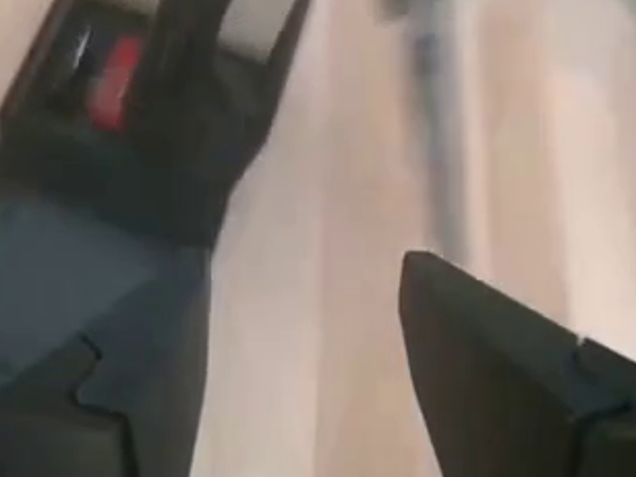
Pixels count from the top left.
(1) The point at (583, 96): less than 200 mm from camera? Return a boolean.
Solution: false
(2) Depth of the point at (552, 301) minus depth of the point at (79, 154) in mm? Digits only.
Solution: 75
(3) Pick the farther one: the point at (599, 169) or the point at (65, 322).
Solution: point at (599, 169)
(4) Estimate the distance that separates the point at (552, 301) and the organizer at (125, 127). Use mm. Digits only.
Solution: 237
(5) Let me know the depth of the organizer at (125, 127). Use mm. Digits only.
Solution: 298
